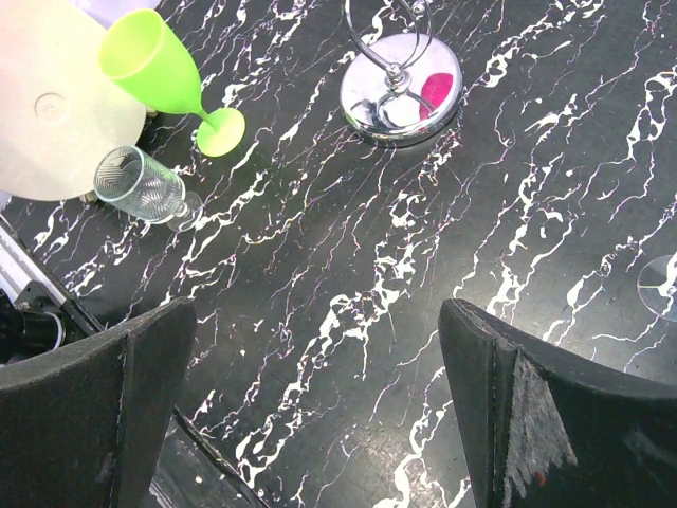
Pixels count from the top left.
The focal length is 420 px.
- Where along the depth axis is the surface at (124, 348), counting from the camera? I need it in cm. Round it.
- about 10 cm
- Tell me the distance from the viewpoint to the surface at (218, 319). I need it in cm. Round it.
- about 49 cm
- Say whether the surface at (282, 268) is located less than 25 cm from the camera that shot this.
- no
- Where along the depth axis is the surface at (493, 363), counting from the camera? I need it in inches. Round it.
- about 4 in
